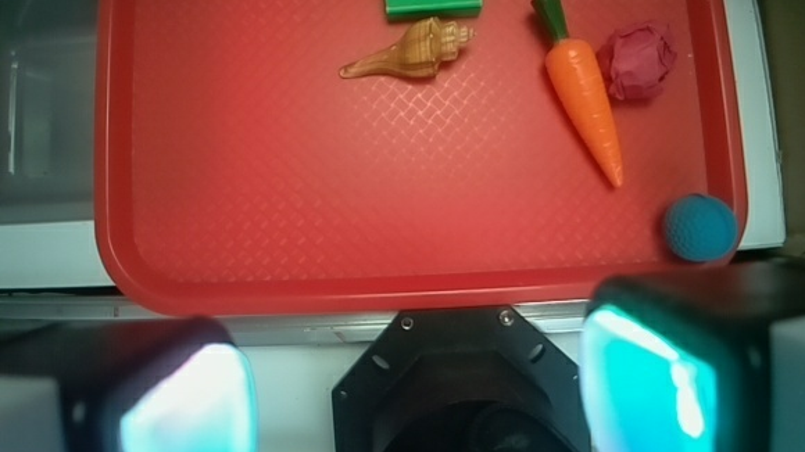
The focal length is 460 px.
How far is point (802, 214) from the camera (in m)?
0.31
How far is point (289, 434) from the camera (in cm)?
30.9
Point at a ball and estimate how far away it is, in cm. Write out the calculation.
Pixel: (697, 228)
Edge pixels: (664, 228), (739, 228)
Size in the image = 739 − 664 = 75 px
Real size ≈ 4.7 cm
Distance = focal length × real size ÷ size in the image = 460 × 4.7 ÷ 75 = 28.8 cm
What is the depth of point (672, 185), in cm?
31.7
